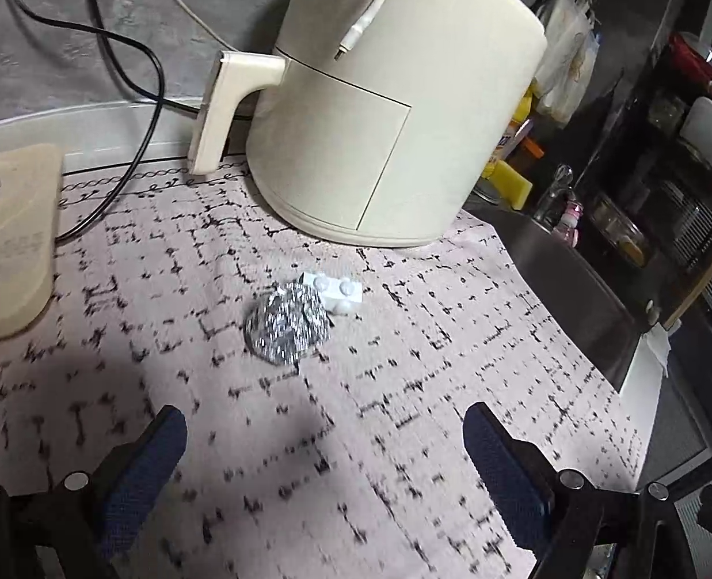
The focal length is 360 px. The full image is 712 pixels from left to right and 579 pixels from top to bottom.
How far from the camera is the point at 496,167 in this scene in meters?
0.621

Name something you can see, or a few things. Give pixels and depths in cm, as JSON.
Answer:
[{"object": "crumpled foil ball", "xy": [288, 329], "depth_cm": 19.2}, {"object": "cream appliance", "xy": [380, 113], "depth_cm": 22.0}, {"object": "white pill blister", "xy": [337, 292], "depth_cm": 23.3}]

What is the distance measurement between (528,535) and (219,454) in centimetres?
14.3

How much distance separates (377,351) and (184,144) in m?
0.312

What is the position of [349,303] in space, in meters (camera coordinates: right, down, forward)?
(-0.004, 0.009, 0.236)

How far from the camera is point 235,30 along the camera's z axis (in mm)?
294

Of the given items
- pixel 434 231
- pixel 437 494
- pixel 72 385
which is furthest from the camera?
pixel 434 231

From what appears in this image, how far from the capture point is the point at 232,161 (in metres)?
0.348

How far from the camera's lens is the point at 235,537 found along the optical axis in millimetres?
125

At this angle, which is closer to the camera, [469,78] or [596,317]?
[469,78]

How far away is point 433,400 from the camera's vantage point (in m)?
0.228

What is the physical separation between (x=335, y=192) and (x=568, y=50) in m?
0.604

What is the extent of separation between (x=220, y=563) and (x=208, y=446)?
0.060 meters

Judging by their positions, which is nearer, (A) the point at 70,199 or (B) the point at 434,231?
(A) the point at 70,199

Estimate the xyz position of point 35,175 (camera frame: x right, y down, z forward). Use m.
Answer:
(-0.259, -0.101, 0.191)

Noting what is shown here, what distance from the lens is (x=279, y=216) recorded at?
30.5cm

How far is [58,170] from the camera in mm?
208

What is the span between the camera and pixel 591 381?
31.6 cm
